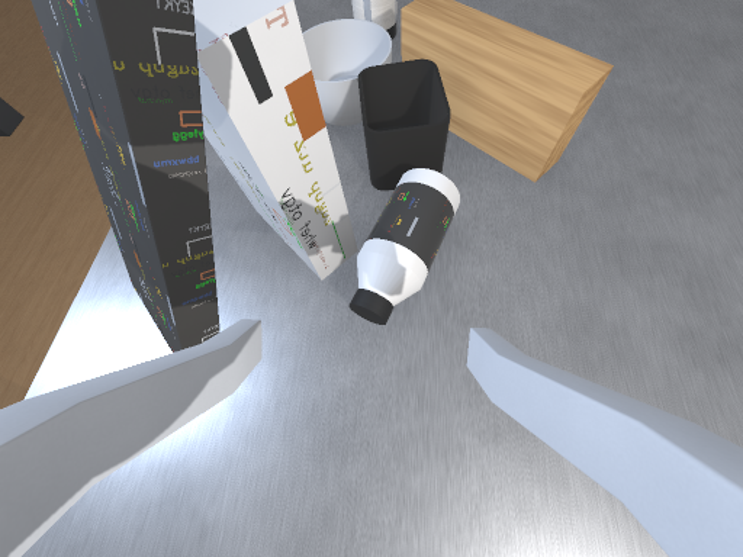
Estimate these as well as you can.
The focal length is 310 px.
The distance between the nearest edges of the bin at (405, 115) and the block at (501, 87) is 1.0 centimeters.
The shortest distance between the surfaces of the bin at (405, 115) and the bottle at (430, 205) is 1.8 centimeters.
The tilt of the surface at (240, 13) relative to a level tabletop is 0 deg.
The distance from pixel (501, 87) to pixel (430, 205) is 12.3 centimeters.
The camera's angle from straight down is 26 deg.
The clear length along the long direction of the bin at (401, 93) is 8.1 centimeters.
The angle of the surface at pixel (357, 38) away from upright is 4 deg.
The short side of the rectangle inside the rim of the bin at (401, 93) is 6.5 centimeters.
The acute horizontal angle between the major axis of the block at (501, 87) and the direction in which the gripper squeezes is 45 deg.
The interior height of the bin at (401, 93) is 6.4 centimeters.
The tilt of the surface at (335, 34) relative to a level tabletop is 88 deg.
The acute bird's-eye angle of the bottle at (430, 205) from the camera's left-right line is 64 deg.
